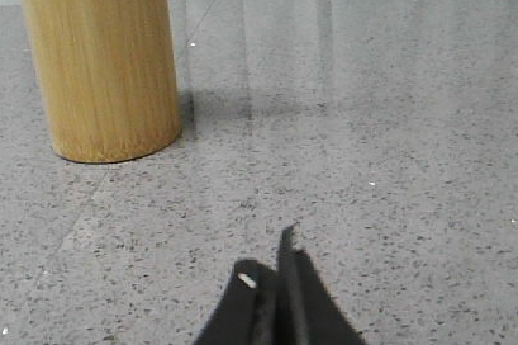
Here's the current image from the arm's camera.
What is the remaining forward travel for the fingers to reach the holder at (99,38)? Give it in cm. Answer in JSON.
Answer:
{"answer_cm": 23.2}
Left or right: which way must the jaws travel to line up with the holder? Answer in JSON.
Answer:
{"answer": "left"}
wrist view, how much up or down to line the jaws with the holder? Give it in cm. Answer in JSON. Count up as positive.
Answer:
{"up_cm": 0.1}
